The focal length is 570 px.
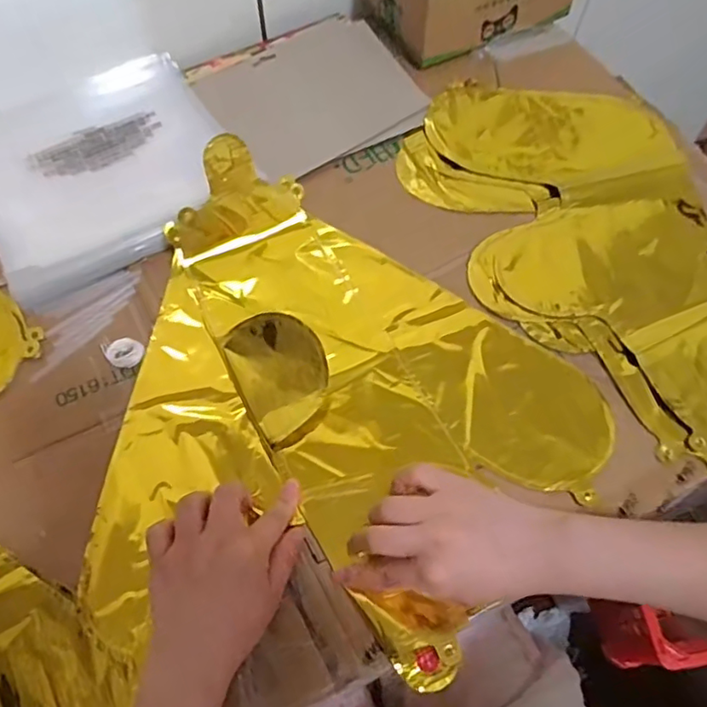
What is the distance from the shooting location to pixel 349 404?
0.435m

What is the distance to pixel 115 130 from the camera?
1.814ft

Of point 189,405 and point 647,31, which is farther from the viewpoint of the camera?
point 647,31

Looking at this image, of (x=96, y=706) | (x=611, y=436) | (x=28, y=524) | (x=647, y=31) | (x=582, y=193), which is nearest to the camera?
(x=96, y=706)

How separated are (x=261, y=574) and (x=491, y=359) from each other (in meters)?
0.241

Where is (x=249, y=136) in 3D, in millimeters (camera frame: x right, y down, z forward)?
(-116, -231, 652)

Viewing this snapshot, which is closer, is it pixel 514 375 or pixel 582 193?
pixel 514 375

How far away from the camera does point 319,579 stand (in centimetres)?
37.3

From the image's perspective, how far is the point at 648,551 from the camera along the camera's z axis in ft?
1.096

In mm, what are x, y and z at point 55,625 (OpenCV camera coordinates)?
(-197, 180, 345)

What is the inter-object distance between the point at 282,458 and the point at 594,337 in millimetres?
265

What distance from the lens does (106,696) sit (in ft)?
1.059

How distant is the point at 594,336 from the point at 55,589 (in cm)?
44.1

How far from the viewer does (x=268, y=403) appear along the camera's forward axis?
421 mm

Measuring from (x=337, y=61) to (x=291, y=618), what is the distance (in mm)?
560

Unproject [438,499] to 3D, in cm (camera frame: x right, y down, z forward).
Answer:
(5.3, 9.4, 35.1)

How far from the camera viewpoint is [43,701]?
1.064 feet

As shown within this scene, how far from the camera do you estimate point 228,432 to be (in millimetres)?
421

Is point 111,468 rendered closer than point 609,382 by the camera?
Yes

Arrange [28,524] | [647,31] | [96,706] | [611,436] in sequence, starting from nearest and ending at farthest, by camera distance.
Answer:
[96,706], [28,524], [611,436], [647,31]

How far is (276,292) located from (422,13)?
320 millimetres

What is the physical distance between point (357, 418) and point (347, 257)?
5.75 inches

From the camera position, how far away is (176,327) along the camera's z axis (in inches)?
18.17
